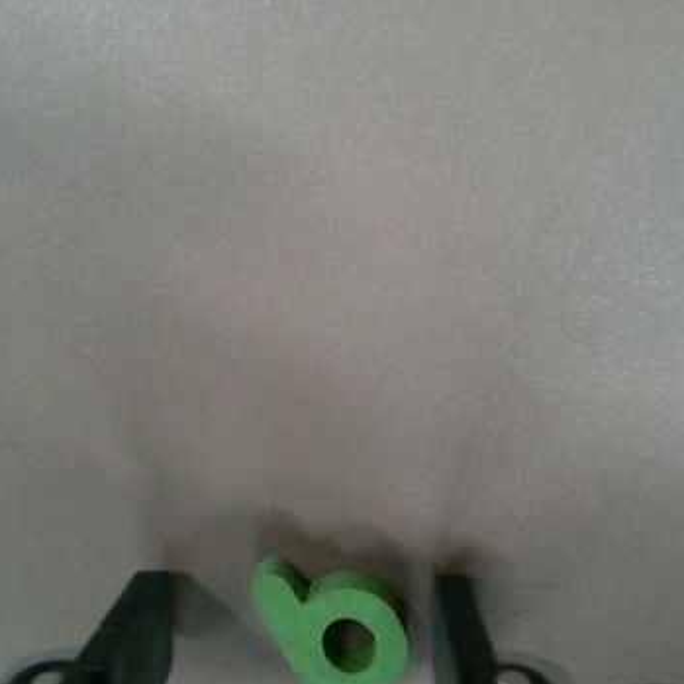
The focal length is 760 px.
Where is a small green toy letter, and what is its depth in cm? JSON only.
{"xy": [308, 618], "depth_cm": 14.8}
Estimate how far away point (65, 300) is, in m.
0.147
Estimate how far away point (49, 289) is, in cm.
14.7
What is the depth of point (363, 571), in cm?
15.4
